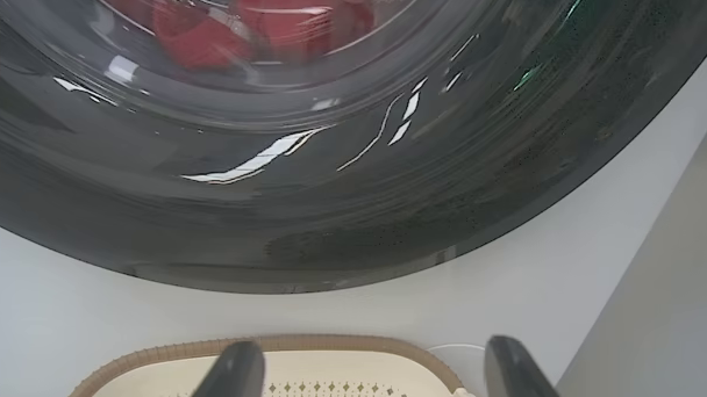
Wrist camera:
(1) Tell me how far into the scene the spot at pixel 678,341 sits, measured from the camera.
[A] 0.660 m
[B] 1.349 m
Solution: A
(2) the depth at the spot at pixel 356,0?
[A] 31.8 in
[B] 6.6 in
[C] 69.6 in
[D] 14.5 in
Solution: D
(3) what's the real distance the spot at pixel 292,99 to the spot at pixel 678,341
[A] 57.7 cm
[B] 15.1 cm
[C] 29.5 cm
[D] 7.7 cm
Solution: A
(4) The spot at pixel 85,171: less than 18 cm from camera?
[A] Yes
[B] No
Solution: B
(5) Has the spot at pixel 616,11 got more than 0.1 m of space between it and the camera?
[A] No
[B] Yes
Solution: B
